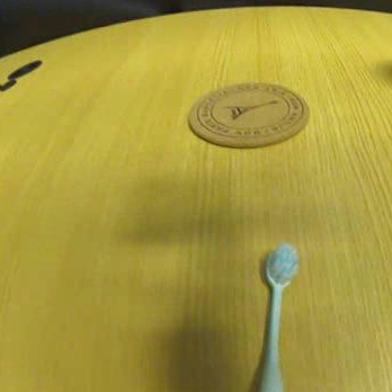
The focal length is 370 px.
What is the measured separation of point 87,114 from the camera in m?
0.31

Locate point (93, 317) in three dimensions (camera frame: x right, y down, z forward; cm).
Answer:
(-5.4, 6.6, 16.7)

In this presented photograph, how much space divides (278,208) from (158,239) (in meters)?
0.07

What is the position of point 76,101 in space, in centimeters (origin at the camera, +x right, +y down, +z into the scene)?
(-12.0, -10.9, 33.6)

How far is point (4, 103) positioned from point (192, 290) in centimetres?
36.9

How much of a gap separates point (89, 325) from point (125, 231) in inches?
2.50

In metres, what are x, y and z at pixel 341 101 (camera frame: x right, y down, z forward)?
(0.111, -0.091, 0.267)

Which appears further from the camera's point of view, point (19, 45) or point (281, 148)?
point (19, 45)

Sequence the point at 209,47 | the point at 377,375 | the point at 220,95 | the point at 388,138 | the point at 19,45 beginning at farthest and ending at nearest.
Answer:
1. the point at 19,45
2. the point at 209,47
3. the point at 220,95
4. the point at 388,138
5. the point at 377,375

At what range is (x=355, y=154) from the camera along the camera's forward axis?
0.22 metres

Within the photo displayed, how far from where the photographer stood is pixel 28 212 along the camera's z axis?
0.766 ft

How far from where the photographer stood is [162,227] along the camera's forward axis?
20.1cm

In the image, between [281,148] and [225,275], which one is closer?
[225,275]

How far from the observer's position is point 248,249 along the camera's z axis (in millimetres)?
181

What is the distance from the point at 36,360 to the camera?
0.15 metres

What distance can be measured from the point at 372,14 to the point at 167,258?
544 millimetres

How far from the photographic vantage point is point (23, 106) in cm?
36.2

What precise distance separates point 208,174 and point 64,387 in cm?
15.9

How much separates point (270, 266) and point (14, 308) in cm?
14.7

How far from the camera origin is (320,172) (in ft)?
0.69

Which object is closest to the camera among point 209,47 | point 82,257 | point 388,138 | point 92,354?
point 92,354

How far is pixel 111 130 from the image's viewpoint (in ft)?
0.93
